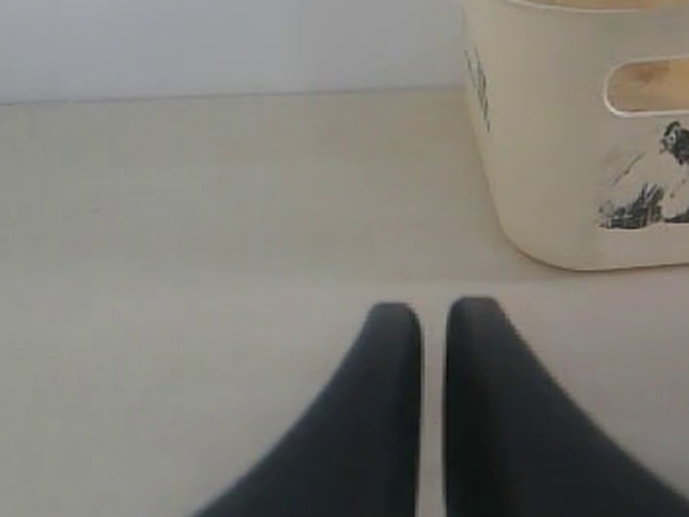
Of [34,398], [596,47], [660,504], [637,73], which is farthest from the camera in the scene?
[637,73]

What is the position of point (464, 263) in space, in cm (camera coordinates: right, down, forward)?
(6.3, 0.3, 50.6)

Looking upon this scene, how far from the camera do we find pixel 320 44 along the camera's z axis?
68.8cm

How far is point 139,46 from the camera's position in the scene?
698 mm

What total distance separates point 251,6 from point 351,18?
0.231 feet

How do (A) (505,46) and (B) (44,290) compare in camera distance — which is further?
(B) (44,290)

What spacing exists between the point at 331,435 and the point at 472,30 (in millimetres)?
428

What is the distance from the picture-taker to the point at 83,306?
1.663 ft

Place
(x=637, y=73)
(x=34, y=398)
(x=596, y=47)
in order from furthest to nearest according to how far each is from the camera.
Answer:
1. (x=637, y=73)
2. (x=34, y=398)
3. (x=596, y=47)

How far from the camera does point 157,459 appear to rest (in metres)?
0.415

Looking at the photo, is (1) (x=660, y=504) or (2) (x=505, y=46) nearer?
(1) (x=660, y=504)

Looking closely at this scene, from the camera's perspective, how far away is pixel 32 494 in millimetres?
408

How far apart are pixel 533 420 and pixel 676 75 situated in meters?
0.504

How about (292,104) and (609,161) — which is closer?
(609,161)

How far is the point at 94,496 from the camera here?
404 mm

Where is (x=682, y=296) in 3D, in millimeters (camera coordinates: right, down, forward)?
(165, 19, 465)

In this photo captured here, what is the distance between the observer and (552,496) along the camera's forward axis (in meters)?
0.077

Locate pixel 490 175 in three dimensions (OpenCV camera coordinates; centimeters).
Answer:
(8.1, -4.6, 53.3)

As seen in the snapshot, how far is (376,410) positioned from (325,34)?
619 mm

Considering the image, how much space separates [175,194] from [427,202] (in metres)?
0.155

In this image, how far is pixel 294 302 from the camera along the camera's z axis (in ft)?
1.615

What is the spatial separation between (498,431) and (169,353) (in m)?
0.396

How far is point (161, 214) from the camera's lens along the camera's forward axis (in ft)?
1.901
